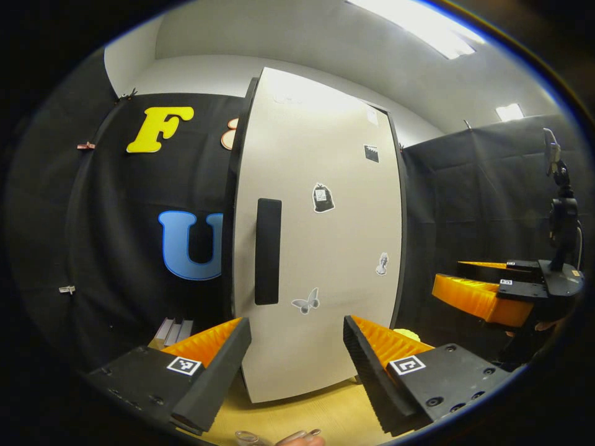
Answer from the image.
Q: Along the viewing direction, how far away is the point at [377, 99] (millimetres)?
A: Close to 1439mm.
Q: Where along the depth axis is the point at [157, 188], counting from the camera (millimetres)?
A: 657mm.
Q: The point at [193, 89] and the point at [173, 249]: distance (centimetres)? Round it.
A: I get 101cm.
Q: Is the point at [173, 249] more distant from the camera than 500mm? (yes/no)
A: yes
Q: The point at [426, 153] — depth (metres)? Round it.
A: Roughly 1.20m from the viewpoint.
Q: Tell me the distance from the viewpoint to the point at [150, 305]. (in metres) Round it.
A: Estimated at 0.58m.
